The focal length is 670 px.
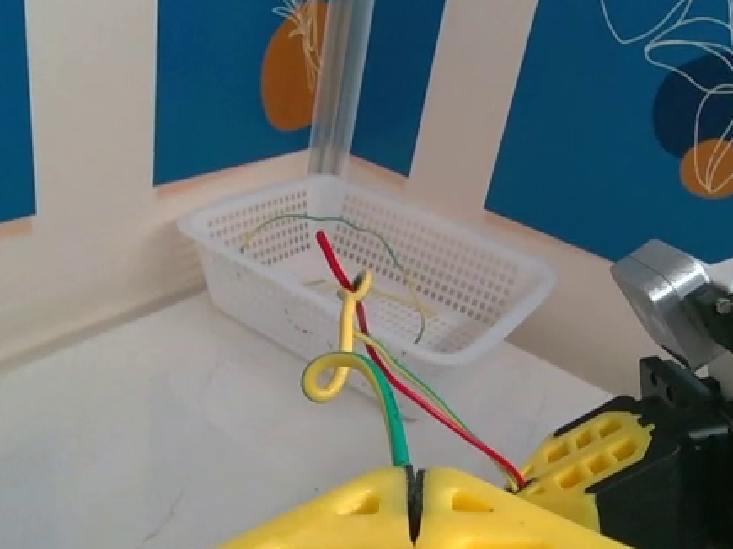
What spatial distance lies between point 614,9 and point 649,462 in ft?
1.800

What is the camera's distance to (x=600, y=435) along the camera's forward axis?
271mm

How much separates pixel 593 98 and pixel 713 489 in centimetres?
52.9

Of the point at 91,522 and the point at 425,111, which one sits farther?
the point at 425,111

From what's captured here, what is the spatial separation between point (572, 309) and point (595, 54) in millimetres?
287

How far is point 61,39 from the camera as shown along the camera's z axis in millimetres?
551

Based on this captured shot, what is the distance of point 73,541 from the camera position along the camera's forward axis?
0.467 m

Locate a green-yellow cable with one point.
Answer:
(393, 430)

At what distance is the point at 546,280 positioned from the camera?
2.289ft

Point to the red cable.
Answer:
[432, 408]

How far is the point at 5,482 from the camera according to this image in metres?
0.500

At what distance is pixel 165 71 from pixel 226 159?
13.9 cm

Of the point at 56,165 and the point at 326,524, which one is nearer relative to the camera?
the point at 326,524

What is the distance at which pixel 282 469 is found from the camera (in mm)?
552

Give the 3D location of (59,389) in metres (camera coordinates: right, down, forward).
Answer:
(-0.267, 0.100, 0.595)

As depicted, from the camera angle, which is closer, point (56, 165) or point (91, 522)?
point (91, 522)

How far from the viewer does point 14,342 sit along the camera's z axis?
63.7 cm

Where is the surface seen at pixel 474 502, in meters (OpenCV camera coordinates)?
(0.013, 0.028, 0.081)

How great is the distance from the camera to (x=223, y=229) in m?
0.741
